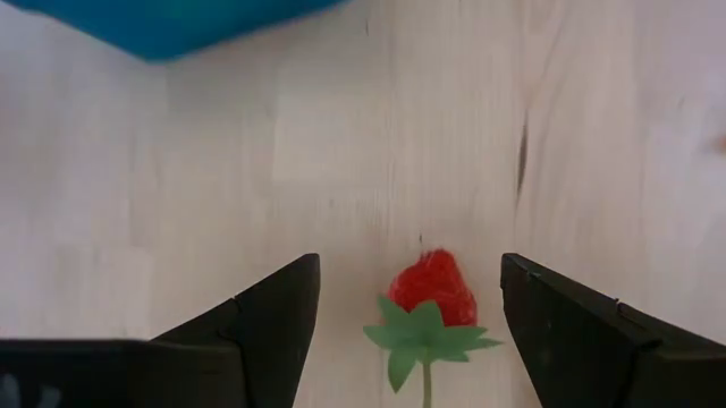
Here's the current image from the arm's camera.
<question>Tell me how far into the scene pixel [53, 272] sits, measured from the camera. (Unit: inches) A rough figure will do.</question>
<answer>6in.</answer>
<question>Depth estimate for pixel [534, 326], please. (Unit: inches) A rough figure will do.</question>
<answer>3in.</answer>
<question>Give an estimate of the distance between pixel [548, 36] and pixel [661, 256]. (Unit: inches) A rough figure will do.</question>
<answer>4in.</answer>
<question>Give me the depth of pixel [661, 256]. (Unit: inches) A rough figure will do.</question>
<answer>5in.</answer>
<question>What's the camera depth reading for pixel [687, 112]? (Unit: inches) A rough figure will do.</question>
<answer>5in.</answer>
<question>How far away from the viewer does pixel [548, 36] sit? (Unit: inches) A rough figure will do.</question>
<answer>5in.</answer>
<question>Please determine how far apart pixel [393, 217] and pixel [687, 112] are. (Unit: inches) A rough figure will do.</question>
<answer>4in.</answer>
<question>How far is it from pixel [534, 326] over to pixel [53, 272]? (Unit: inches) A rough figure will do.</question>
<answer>7in.</answer>
